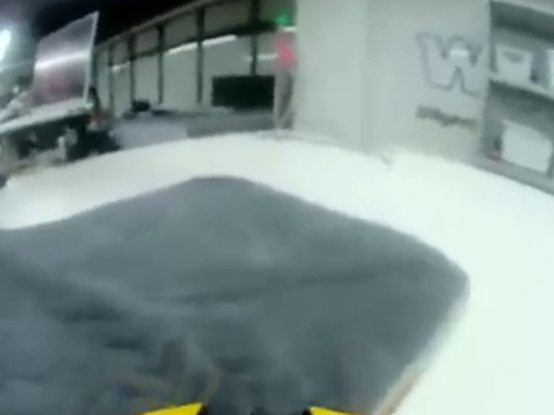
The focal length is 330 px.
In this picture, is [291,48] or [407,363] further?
[291,48]

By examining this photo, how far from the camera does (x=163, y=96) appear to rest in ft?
15.973

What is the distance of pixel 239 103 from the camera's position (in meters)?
3.455

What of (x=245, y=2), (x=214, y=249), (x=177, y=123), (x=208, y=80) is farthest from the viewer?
(x=208, y=80)

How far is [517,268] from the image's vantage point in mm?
269

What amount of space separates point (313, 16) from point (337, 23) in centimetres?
24.7

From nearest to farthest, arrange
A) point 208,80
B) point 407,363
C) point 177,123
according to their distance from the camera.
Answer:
point 407,363 < point 177,123 < point 208,80

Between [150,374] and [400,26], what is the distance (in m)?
2.957

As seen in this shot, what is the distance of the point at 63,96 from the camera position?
669mm

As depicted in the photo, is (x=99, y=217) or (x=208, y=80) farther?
(x=208, y=80)

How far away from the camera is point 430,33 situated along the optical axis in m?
2.224

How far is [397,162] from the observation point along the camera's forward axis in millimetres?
776

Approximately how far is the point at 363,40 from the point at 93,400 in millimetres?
2897

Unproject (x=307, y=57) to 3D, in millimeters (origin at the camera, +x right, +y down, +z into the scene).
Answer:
(291, -1357, 2719)

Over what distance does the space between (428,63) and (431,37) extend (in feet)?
0.795

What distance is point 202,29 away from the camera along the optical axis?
163.87 inches

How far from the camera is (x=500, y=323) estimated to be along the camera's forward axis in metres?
0.182

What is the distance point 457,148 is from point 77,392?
2.795m

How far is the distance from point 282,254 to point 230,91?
3.631 metres

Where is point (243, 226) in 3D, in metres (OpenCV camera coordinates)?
(-0.028, 0.016, 0.277)

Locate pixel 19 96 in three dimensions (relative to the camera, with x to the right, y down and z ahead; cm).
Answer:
(-361.0, -182.9, 345.7)

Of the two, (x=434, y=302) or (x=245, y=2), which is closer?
(x=434, y=302)

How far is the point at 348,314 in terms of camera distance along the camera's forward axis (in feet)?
0.559
